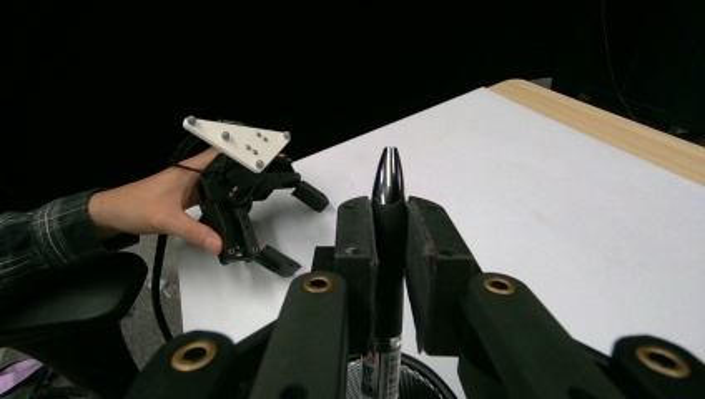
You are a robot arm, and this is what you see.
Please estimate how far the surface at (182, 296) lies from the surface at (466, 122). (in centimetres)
approx. 42.2 centimetres
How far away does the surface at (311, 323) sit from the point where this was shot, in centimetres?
approx. 6.1 centimetres
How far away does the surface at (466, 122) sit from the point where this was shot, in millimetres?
approx. 513 millimetres
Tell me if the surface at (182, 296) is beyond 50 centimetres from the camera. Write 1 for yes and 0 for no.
0
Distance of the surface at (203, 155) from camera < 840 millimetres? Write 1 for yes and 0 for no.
1
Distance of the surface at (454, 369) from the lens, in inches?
approx. 10.4 inches
